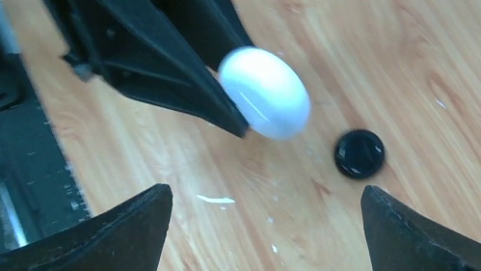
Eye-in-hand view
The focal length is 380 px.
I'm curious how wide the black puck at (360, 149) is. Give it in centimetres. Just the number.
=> 4.7
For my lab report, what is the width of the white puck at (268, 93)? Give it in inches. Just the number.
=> 1.3
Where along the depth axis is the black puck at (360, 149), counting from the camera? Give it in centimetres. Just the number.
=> 34.7
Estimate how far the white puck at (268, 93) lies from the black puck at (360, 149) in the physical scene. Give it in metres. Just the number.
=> 0.195
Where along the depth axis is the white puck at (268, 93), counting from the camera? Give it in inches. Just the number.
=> 6.7
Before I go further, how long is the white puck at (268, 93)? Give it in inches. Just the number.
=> 1.9
